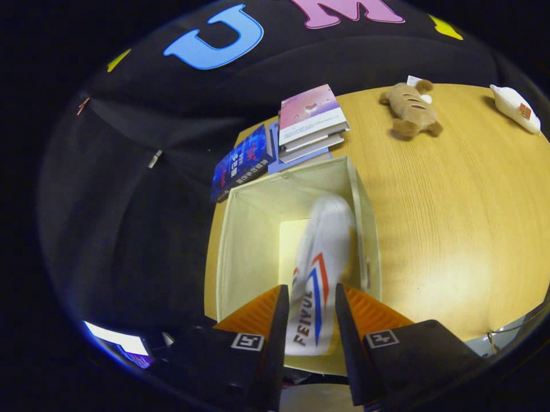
The camera is separated from the dark blue book at pixel <242, 159> by 53 cm.
The range from the camera to point <236, 182> is 54 cm.
The image puts point <452, 195> at a depth of 22 cm.
From the viewpoint of this photo, point <236, 321> is 9 cm away.
